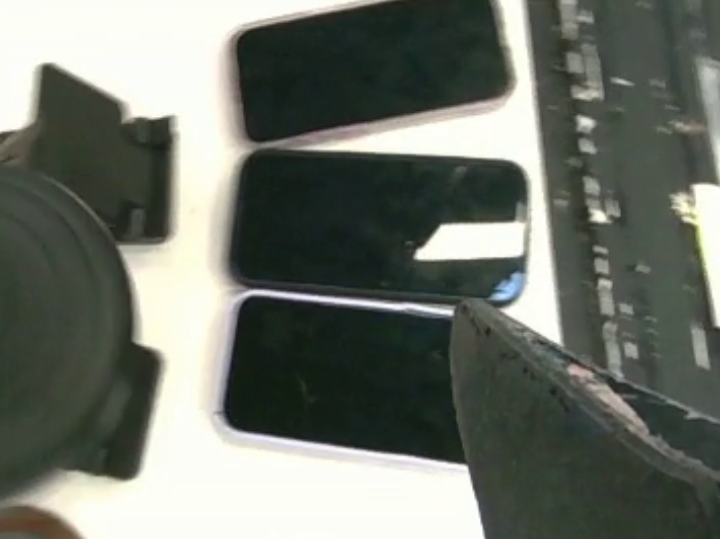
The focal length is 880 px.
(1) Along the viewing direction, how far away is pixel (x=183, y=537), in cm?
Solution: Roughly 44.1 centimeters.
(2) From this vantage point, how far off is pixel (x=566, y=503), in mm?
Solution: Roughly 108 millimeters.
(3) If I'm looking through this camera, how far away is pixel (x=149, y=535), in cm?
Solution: Roughly 44.3 centimeters.
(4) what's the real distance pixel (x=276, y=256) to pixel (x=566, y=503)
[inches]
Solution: Roughly 14.1 inches.
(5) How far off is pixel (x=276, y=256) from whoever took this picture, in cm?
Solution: Roughly 45.9 centimeters.
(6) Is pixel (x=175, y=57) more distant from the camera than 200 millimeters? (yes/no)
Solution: Yes.
